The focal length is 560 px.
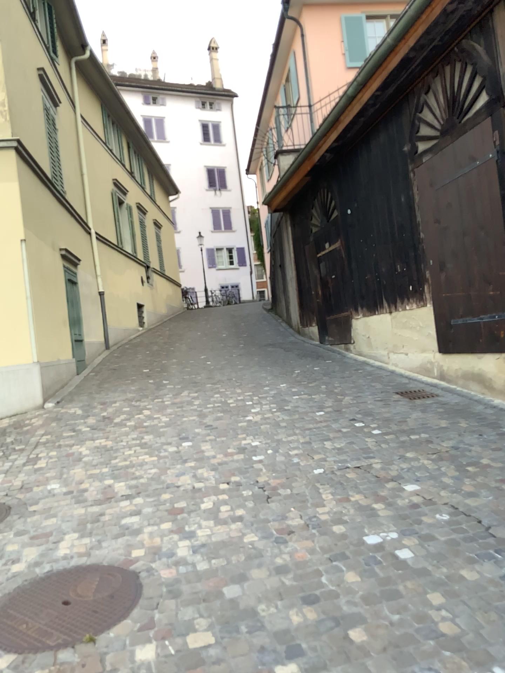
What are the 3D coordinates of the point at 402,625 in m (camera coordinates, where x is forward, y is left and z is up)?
(2.36, -0.63, -1.23)

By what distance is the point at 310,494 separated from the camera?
3838mm

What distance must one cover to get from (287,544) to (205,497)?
97cm

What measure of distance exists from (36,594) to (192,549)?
0.83m

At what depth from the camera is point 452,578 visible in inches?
106

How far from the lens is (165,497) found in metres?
4.03

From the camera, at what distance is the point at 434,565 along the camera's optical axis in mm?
2809

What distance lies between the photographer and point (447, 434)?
194 inches

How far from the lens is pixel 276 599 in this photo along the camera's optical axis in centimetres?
262

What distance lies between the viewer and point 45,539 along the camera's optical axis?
350cm

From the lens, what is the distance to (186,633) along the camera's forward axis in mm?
2414

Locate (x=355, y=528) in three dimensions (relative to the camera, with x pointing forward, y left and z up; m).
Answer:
(3.27, -0.59, -1.13)

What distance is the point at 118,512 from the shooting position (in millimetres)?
3816

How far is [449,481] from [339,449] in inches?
44.4

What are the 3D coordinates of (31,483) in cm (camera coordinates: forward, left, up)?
(462, 184, -123)
